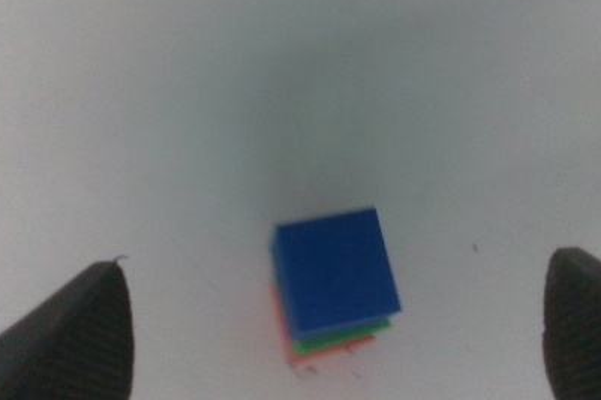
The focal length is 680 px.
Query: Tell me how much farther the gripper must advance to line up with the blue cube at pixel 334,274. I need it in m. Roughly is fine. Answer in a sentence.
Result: The approach depth from the fingertips to the blue cube at pixel 334,274 is about 0.16 m.
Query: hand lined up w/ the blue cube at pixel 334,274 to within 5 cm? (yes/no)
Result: No.
